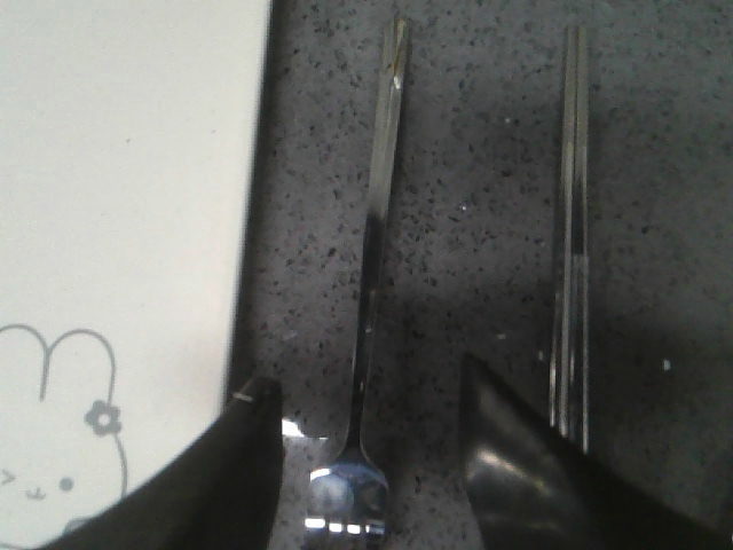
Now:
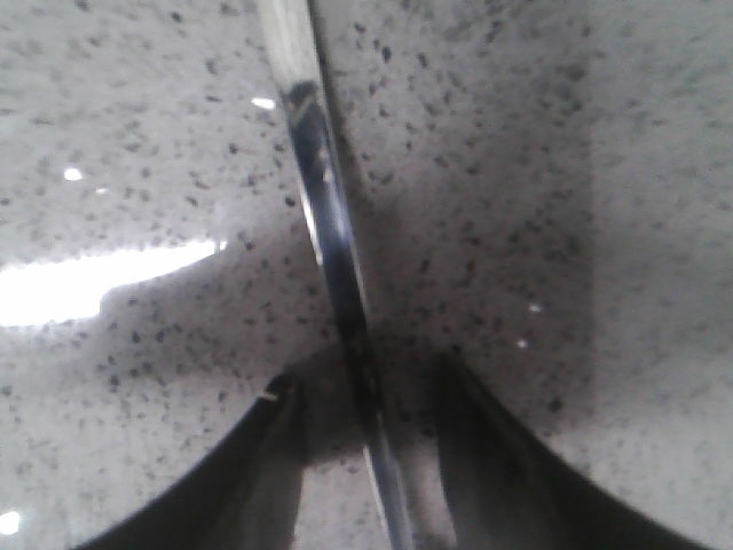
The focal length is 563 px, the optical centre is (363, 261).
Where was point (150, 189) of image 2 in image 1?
[668, 138]
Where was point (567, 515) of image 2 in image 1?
on the gripper
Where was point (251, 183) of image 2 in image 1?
[728, 147]
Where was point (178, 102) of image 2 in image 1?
[698, 95]
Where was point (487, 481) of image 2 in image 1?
on the gripper
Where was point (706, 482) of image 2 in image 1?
out of view
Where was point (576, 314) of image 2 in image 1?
out of view
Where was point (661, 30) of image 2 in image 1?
out of view
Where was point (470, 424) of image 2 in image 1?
on the gripper
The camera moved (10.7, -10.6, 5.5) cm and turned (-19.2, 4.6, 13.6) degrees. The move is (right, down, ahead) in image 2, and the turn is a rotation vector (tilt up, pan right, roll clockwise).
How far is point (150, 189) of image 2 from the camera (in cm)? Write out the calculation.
In image 1: (668, 138)
Lens distortion: small
Corrected for the turn = (668, 138) rotated by (19.2, -4.6, -13.6) degrees = (591, -149)
Shift in x = 591 - 150 = 441 px
Pixels from centre = 591 - 363 = 228 px
Depth = (focal length × move right - pixels from centre × move ahead) / shift = (563 × 10.7 - 228 × 5.5) / 441 = (6024.1 - 1254) / 441 = 4770.1 / 441 = 10.8 cm
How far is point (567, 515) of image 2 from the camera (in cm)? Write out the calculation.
In image 1: it moves with the camera, so can't triangulate
Depth ≈ 6.6 cm
